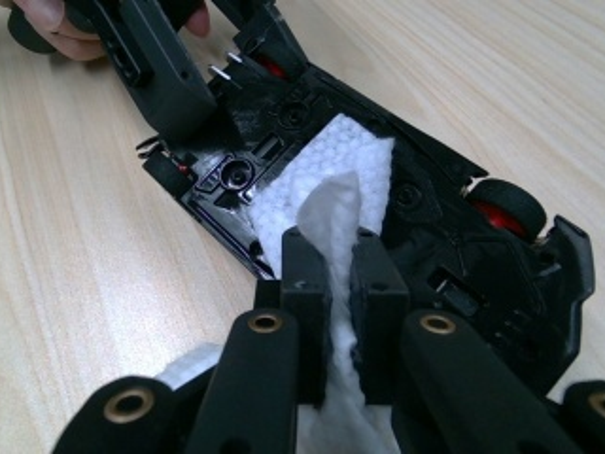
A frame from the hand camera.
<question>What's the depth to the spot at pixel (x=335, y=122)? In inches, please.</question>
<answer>Around 4.8 in.</answer>
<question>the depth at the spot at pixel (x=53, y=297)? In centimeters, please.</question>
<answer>The camera is 14.5 cm from the spot at pixel (x=53, y=297).</answer>
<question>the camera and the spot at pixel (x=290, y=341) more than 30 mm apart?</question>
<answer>Yes</answer>
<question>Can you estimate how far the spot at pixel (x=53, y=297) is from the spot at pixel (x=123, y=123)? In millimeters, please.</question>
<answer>Approximately 89 mm.</answer>
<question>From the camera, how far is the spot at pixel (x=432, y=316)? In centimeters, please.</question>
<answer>The camera is 7.1 cm from the spot at pixel (x=432, y=316).</answer>
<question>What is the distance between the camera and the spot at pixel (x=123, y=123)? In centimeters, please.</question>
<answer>I'd estimate 19.3 cm.</answer>
